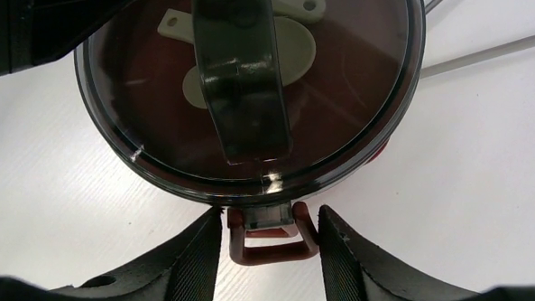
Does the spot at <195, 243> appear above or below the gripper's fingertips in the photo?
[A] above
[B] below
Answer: [B] below
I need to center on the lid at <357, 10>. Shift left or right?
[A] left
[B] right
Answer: [B] right
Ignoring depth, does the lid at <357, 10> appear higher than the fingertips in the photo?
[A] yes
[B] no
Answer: [A] yes
